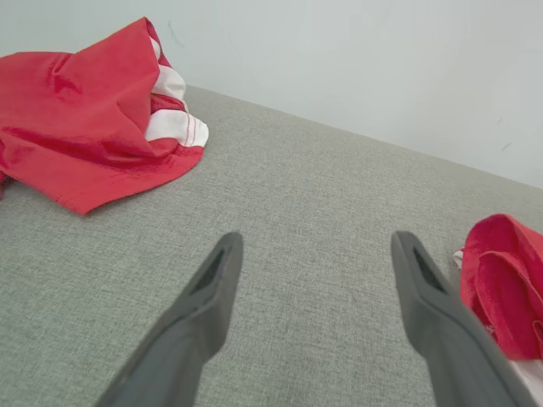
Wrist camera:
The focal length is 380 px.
What's the distance to pixel (13,391) from the camera position? Measure in centimetres.
About 15.8 cm.

how far between pixel (304,162) and pixel (13,391)
Measure in centimetres.
About 24.2 cm.

what's the real distance pixel (134,28) to pixel (217,312)
Measure in centimetres.
About 30.4 cm.

